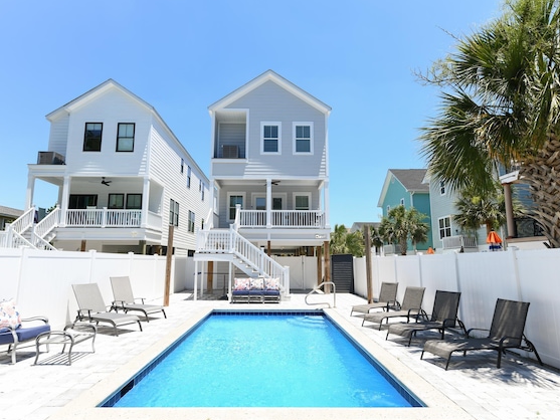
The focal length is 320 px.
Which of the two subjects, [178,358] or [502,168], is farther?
[502,168]

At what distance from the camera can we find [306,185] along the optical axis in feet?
63.5

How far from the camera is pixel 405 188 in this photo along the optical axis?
1201 inches

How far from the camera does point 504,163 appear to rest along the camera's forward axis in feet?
22.0

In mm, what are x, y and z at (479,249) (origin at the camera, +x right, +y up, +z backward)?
(13394, -2687, -22519)

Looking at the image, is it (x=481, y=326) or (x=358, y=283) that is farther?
(x=358, y=283)

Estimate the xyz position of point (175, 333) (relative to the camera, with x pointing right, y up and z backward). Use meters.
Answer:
(-2.58, -3.04, -7.87)

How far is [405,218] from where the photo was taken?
90.8ft

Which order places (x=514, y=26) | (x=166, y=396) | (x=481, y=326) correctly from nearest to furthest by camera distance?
1. (x=166, y=396)
2. (x=514, y=26)
3. (x=481, y=326)

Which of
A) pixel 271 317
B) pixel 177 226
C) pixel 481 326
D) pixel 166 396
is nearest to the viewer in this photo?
pixel 166 396

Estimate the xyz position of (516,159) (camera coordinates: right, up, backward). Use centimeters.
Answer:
(457, 98, -652)

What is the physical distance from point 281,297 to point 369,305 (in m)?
4.81

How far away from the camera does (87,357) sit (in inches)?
228

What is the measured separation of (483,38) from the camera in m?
6.69

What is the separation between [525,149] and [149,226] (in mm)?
16434

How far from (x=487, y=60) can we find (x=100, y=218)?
17.6 meters

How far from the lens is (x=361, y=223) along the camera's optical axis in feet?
194

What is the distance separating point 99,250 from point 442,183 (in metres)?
19.5

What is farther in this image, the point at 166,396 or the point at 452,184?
the point at 452,184

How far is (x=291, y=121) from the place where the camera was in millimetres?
17945

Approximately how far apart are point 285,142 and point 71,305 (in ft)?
41.3

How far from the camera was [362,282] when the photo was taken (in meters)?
16.8

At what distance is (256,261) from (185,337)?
22.2 ft
